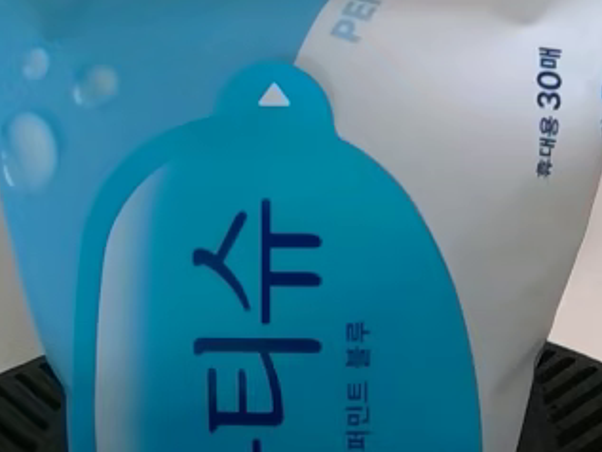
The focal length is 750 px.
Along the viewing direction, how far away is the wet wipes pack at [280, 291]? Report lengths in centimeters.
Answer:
7.7 centimeters
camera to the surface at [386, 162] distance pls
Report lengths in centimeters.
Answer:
7.7 centimeters
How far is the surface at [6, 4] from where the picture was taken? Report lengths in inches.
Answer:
3.2 inches
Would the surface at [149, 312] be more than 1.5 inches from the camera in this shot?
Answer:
yes
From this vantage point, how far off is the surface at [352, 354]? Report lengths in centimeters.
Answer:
7.7 centimeters
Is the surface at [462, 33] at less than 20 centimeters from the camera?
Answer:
yes
